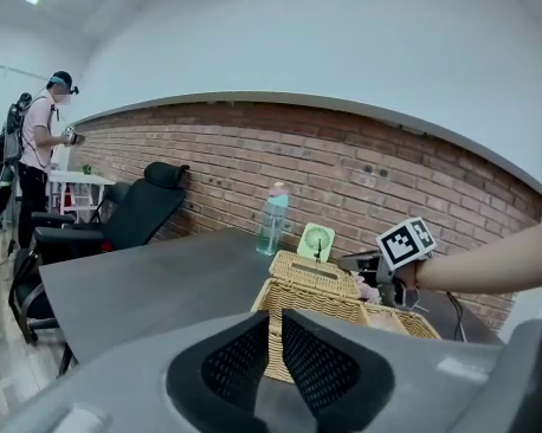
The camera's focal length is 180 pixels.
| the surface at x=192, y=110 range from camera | 1058 millimeters |
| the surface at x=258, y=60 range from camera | 739 millimeters |
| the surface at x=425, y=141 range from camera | 629 millimeters |
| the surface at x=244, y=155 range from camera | 938 millimeters |
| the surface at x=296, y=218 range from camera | 855 millimeters |
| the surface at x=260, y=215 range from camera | 917 millimeters |
